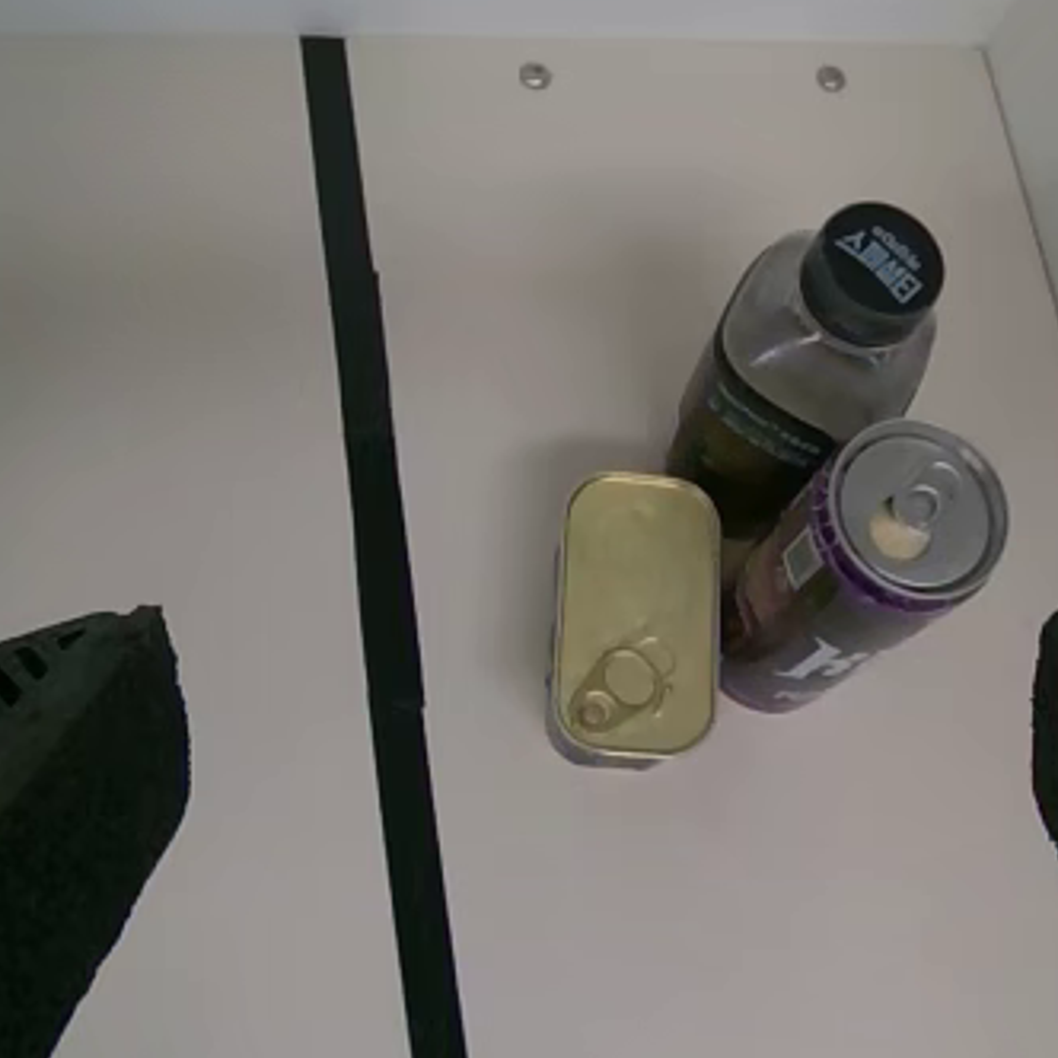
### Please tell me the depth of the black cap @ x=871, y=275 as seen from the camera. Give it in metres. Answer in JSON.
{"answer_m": 0.359}

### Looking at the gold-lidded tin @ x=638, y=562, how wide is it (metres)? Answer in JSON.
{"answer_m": 0.055}

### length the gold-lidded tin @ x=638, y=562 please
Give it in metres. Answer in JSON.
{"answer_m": 0.103}

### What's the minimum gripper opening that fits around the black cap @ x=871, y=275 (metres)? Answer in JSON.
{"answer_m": 0.038}

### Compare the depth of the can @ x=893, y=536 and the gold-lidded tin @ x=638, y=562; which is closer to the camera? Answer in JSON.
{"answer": "can"}

